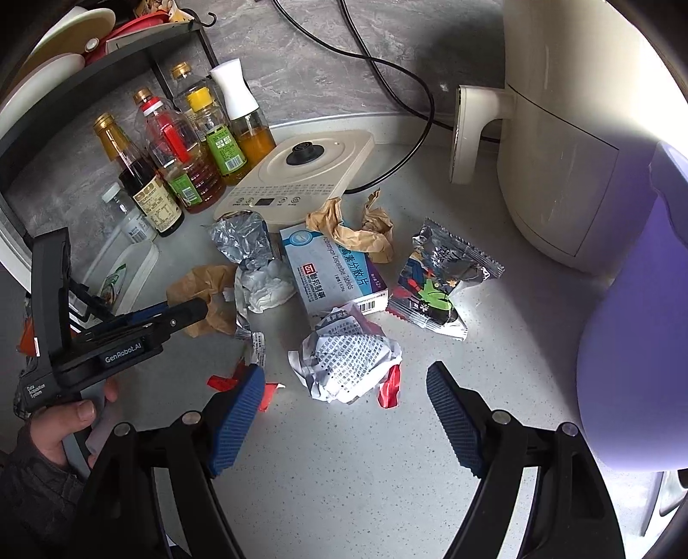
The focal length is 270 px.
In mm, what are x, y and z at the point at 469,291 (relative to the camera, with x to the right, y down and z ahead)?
(104, -3, 202)

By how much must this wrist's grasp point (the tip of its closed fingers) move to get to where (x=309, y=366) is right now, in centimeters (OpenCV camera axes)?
(-2.0, 0.4, 1.6)

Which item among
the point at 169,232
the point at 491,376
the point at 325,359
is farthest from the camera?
the point at 169,232

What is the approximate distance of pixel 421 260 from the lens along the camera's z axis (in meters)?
0.17

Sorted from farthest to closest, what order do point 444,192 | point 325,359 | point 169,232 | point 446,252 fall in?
point 169,232
point 444,192
point 446,252
point 325,359

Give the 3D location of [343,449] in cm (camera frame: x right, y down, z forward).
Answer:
(0.0, 10.5, 15.8)

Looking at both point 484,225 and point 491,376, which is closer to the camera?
point 491,376

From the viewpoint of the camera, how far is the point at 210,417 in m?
0.07

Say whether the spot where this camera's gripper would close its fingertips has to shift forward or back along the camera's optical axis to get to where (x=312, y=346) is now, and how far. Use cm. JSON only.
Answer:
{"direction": "forward", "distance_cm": 2.0}

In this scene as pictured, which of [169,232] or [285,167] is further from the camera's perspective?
[169,232]

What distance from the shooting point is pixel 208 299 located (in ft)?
0.76

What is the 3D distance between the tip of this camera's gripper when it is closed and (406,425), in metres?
0.07

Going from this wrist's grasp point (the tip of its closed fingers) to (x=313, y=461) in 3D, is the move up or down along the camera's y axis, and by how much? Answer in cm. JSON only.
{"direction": "down", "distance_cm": 7.9}

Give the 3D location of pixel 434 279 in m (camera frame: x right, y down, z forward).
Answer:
(0.058, -0.010, 0.163)

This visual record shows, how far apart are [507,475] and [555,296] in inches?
8.09

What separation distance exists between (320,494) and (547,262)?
0.27 metres

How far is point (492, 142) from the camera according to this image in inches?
11.39

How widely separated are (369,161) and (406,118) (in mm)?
94

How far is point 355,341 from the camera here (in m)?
0.13

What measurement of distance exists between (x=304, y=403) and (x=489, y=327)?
0.15 m

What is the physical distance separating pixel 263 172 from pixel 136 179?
210mm

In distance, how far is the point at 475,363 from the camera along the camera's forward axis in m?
0.17

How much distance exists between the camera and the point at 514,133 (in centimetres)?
16.6

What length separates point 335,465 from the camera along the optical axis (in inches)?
6.01

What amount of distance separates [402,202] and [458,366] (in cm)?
18.8

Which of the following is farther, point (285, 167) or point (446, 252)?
point (285, 167)

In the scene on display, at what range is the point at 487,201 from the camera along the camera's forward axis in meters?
0.25
